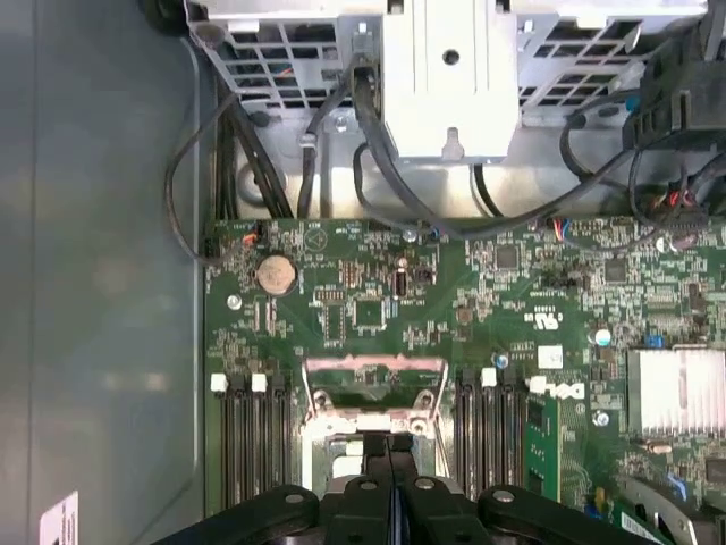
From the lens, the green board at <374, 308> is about 0.241 meters away.
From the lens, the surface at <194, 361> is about 0.234 meters away.
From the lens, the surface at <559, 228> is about 0.222 meters away.
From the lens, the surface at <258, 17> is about 0.166 meters away.
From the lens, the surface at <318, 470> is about 0.235 meters away.
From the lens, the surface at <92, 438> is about 0.147 meters away.
